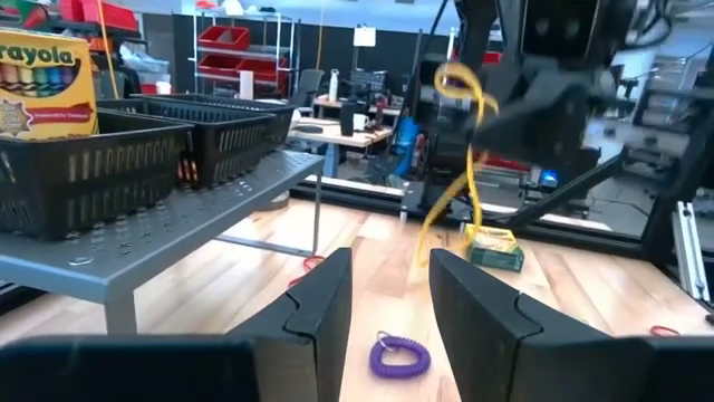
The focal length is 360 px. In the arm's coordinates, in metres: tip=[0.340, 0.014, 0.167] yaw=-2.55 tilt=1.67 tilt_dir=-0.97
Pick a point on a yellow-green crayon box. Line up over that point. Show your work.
Yellow-green crayon box: at (48, 104)
Spot straight below the gripper: below the image
Error right in the image ≈ -0.203 m
Error up in the image ≈ 0.123 m
Image right, in the arm's axes = (cos(yaw), sin(yaw)) = (cos(-2.55), sin(-2.55)) = (-0.830, -0.558)
Image up, in the arm's axes = (-sin(yaw), cos(yaw)) = (0.558, -0.830)
Move = error right × image right + error up × image up = -0.203 × (-0.830, -0.558) + 0.123 × (0.558, -0.830) = (0.237, 0.011) m
Goal = tip + move = (0.340, 0.014) + (0.237, 0.011) = (0.577, 0.025) m
Distance to move = √(0.237² + 0.011²) = 0.237 m
Lined up to begin with (within 0.02 m)? 0.237 ≥ 0.02, so no
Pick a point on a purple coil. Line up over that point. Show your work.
Purple coil: at (405, 372)
Spot straight below the gripper: below the image
Error right in the image ≈ 0.044 m
Error up in the image ≈ 0.156 m
Image right, in the arm's axes = (cos(yaw), sin(yaw)) = (cos(-2.55), sin(-2.55)) = (-0.830, -0.558)
Image up, in the arm's axes = (-sin(yaw), cos(yaw)) = (0.558, -0.830)
Move = error right × image right + error up × image up = 0.044 × (-0.830, -0.558) + 0.156 × (0.558, -0.830) = (0.051, -0.154) m
Goal = tip + move = (0.340, 0.014) + (0.051, -0.154) = (0.391, -0.140) m
Distance to move = √(0.051² + (-0.154)²) = 0.162 m
Lined up to begin with (within 0.02 m)? 0.162 ≥ 0.02, so no
